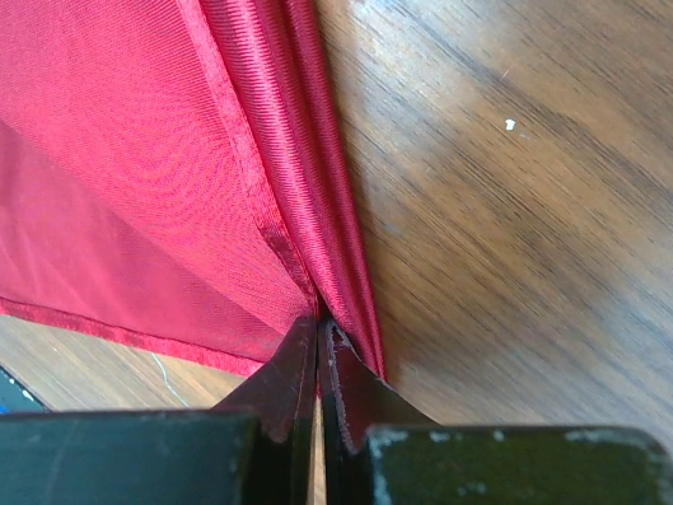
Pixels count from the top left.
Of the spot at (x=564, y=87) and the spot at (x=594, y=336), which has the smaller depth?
the spot at (x=564, y=87)
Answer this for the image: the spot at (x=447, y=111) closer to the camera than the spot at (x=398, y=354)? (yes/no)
yes
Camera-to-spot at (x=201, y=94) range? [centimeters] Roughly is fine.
12 cm
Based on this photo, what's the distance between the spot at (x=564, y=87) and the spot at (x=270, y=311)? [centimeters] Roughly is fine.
10 cm
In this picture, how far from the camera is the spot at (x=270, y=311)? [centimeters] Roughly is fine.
15 cm
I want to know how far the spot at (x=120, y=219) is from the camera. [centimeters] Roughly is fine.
17 cm
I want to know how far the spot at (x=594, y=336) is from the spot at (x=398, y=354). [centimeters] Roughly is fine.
5 cm
